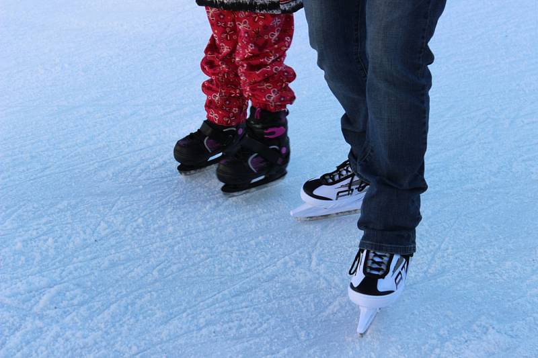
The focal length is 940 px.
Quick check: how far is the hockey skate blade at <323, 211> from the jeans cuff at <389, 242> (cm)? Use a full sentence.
A string stretched from the hockey skate blade at <323, 211> to the jeans cuff at <389, 242> would measure 43.3 cm.
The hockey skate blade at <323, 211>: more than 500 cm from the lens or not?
no
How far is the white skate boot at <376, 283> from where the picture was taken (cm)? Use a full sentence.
In this image, the depth of the white skate boot at <376, 283> is roughly 235.4 cm.
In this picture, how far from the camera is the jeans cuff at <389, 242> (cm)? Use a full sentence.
The estimated depth of the jeans cuff at <389, 242> from the camera is 235.8 cm.
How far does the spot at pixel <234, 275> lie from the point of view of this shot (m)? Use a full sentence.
The spot at pixel <234, 275> appears at a camera distance of 2.562 m.
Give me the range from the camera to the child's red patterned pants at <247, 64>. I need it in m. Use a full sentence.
From the lens, the child's red patterned pants at <247, 64> is about 2.792 m away.
